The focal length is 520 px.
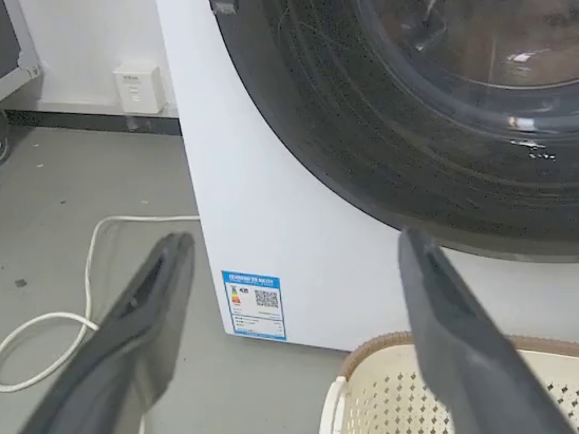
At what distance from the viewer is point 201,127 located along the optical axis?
47.6 cm

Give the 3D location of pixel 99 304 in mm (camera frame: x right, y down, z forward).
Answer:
(-281, 132, 776)

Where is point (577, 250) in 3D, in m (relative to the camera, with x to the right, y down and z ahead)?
(0.235, 0.028, 0.410)

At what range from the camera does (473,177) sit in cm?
40.7

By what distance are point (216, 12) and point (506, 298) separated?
15.02 inches

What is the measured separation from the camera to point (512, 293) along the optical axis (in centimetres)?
50.5

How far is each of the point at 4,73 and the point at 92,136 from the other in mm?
226

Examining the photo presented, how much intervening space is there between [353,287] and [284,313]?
9.8cm

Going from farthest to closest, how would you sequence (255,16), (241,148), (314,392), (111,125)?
(111,125), (314,392), (241,148), (255,16)

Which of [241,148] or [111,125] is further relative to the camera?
[111,125]

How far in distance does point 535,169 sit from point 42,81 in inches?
45.31

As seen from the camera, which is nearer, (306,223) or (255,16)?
(255,16)

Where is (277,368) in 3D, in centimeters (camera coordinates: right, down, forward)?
(-1.4, 19.2, 65.2)

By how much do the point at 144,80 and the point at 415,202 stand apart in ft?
2.76

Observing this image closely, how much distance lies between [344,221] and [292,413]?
25.0 centimetres

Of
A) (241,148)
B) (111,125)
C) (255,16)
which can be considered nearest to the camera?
(255,16)

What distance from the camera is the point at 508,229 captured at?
1.370ft

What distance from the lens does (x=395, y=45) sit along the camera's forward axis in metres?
0.41

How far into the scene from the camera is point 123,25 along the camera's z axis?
1.07 m

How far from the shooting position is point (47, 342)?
28.50 inches

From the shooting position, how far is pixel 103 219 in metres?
0.95

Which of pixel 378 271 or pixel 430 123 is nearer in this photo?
pixel 430 123

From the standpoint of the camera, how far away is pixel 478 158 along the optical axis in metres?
0.41
